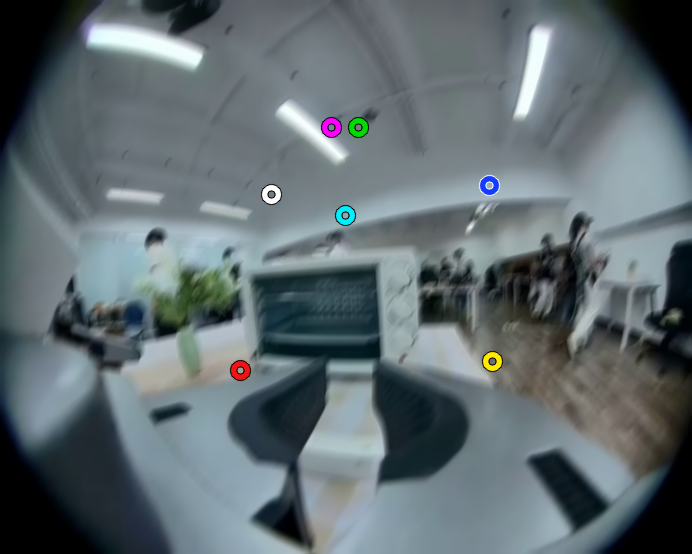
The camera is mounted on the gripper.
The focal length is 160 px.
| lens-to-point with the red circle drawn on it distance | 0.37 meters |
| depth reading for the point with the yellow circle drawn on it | 1.49 meters |
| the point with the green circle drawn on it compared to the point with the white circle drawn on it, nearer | The point with the green circle drawn on it |
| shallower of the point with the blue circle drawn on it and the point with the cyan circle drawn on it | The point with the blue circle drawn on it |
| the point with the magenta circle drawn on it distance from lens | 2.45 meters |
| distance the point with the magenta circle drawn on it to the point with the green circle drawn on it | 0.52 meters |
